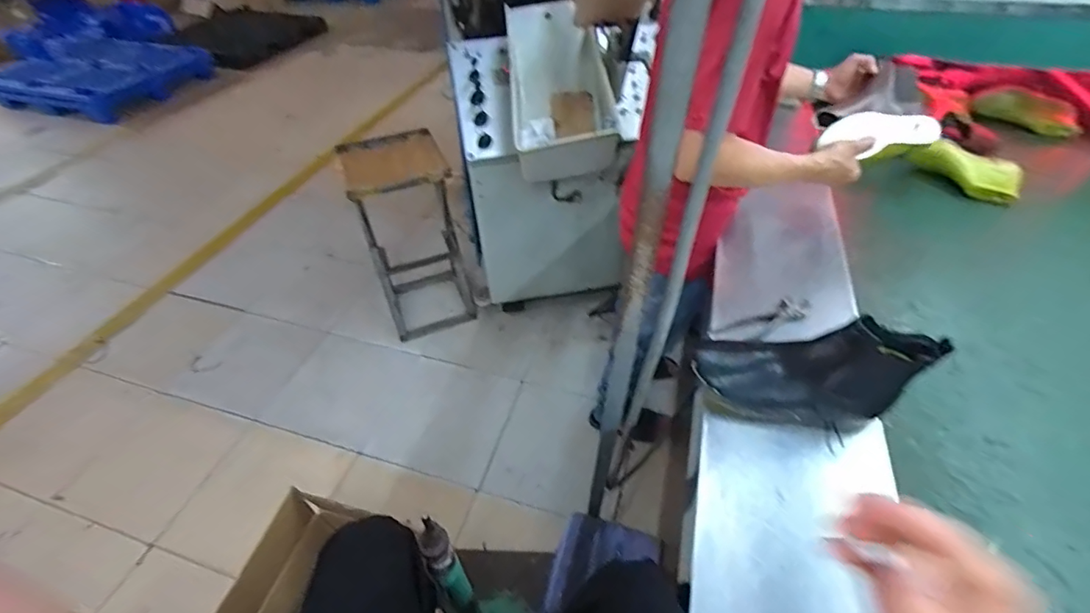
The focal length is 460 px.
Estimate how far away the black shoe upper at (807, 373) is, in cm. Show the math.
Endpoints: (705, 386), (953, 346)
Real size ≈ 33.4 cm
Size in the image = √((953 − 705)² + (386 − 346)²) = 251 px
Distance from the camera = focal length × real size ÷ size in the image = 460 × 33.4 ÷ 251 = 61.2 cm
